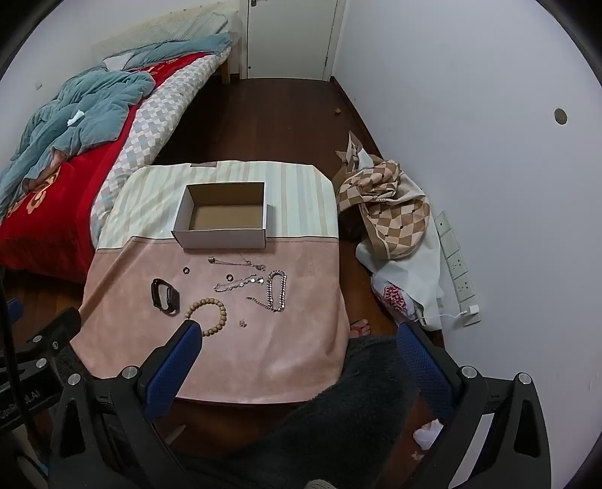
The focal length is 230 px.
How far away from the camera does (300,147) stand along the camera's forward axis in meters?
1.301

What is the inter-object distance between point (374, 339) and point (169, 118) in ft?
3.249

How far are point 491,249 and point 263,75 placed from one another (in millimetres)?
2400

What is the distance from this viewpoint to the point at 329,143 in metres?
1.354

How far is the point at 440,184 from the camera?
767mm

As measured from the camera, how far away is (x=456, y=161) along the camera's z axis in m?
0.651

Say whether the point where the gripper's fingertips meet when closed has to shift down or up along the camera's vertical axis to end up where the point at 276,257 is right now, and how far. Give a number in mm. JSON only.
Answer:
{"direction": "up", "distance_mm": 34}

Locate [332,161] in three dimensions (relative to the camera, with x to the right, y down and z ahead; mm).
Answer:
(196, -554, 1275)

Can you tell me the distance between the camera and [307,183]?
1.786 ft

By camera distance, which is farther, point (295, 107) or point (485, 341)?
point (295, 107)

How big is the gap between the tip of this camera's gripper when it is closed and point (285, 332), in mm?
279

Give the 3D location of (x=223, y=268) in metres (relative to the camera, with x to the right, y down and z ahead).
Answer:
(-0.147, 0.024, 0.432)

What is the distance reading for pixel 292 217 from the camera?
19.75 inches

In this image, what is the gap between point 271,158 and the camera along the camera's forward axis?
48.37 inches

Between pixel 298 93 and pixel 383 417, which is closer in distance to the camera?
pixel 383 417

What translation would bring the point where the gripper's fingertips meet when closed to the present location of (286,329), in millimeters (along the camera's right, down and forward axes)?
(-23, 93, 263)

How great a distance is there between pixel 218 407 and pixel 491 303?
3.174ft

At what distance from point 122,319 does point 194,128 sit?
145.5 centimetres

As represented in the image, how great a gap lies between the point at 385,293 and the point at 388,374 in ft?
1.705

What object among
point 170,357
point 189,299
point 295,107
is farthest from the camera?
point 295,107

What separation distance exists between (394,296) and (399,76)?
108.9 cm

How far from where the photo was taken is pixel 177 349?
0.261 feet

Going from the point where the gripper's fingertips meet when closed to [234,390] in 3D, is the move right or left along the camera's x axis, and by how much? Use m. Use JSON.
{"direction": "left", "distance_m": 0.110}

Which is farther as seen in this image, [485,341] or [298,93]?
[298,93]

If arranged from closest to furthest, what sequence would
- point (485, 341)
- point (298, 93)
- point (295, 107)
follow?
1. point (485, 341)
2. point (295, 107)
3. point (298, 93)

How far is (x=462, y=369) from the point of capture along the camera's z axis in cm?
6.2

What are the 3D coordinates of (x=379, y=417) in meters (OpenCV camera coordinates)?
(0.107, 0.217, 0.242)
